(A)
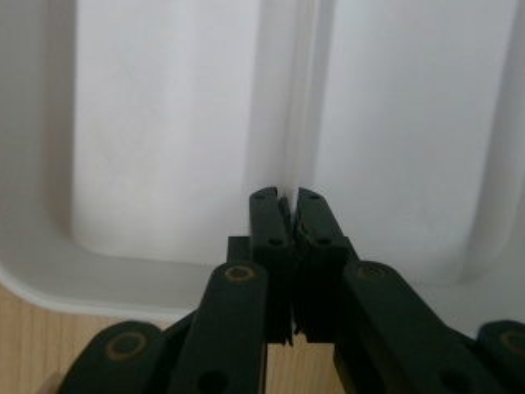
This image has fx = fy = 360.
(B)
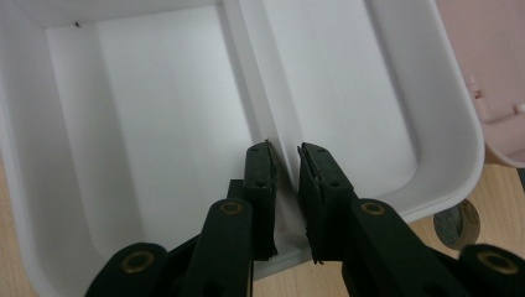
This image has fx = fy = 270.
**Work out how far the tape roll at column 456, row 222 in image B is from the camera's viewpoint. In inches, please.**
9.7

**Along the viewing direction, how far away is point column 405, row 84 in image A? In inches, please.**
4.5

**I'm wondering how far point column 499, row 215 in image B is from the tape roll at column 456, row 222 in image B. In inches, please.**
1.9

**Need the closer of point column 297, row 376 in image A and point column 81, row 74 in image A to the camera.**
point column 81, row 74 in image A

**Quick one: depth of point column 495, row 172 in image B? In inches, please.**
10.2

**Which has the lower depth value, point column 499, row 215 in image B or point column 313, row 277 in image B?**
point column 313, row 277 in image B

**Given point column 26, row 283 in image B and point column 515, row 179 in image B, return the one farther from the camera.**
point column 515, row 179 in image B

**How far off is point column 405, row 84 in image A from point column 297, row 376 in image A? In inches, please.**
4.2

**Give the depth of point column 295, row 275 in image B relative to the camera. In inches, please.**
8.3

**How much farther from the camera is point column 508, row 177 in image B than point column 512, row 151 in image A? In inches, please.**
5.2

